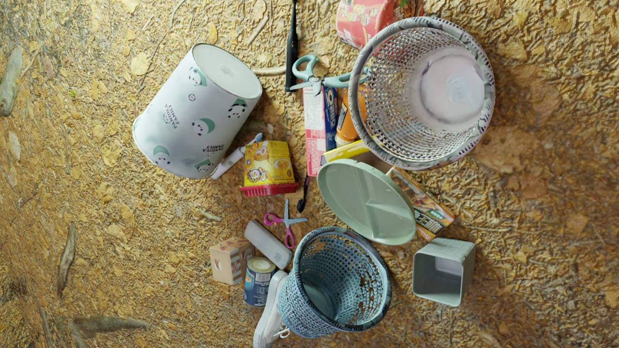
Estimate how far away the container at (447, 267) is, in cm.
83.2
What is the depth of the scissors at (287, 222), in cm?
110.6
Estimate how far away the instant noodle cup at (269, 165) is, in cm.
104.1
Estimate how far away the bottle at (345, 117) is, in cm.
91.2
